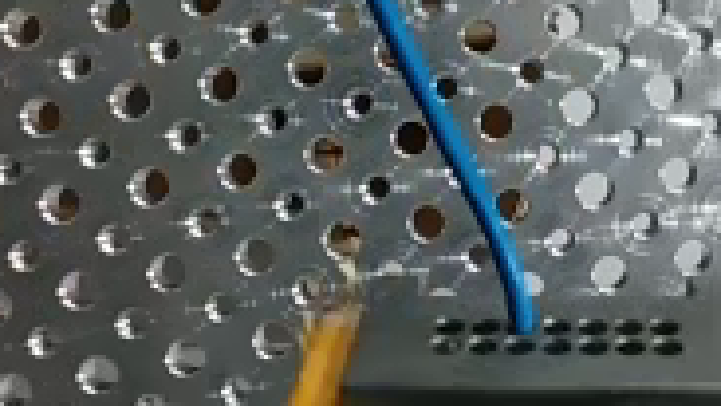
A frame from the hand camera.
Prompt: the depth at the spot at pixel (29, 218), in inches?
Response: Approx. 11.1 inches.

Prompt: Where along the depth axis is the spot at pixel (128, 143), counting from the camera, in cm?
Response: Approx. 28.0 centimeters.

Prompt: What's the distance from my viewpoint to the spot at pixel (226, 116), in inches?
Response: Approx. 10.9 inches.

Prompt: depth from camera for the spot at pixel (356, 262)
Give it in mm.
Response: Approx. 277 millimeters.

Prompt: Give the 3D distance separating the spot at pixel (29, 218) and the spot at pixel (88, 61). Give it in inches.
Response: Approx. 1.5 inches.

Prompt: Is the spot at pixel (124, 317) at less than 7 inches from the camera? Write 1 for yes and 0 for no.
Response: 0

